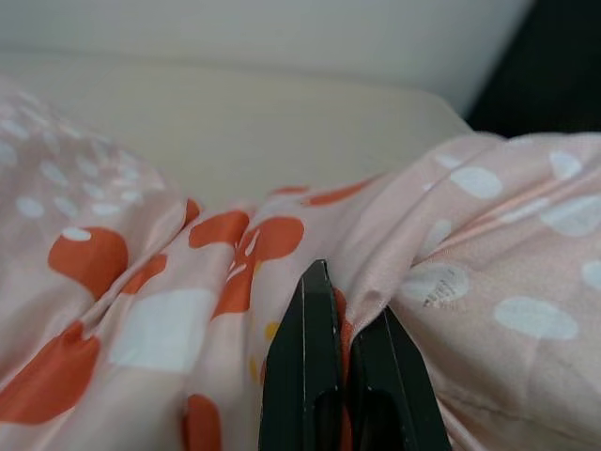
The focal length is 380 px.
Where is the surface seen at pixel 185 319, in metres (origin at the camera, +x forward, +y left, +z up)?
(0.131, 0.040, -0.034)

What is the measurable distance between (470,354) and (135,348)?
0.334 ft

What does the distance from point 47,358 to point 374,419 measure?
0.13m

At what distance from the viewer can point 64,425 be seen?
11.2 centimetres

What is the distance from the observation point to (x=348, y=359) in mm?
76

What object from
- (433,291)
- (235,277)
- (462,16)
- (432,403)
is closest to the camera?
(432,403)

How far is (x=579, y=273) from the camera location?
0.09m

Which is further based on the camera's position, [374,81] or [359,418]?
[374,81]

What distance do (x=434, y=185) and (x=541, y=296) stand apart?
0.126ft

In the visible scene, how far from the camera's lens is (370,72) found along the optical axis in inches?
36.64

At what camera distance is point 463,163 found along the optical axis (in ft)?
0.37

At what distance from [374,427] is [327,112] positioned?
0.81m

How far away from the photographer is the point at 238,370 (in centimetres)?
10.7

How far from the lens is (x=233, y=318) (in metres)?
0.12

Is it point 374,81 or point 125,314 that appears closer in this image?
point 125,314

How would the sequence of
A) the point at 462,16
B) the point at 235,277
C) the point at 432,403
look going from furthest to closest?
the point at 462,16 → the point at 235,277 → the point at 432,403

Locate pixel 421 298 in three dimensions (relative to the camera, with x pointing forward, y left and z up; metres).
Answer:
(0.094, -0.030, -0.019)

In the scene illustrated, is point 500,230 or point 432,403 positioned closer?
point 432,403

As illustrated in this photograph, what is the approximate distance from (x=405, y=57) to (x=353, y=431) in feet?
3.18

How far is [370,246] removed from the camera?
9.5cm

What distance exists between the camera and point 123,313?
5.58 inches

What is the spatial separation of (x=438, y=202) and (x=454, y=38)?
0.95 metres

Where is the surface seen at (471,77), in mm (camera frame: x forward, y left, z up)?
(959, -433, 363)
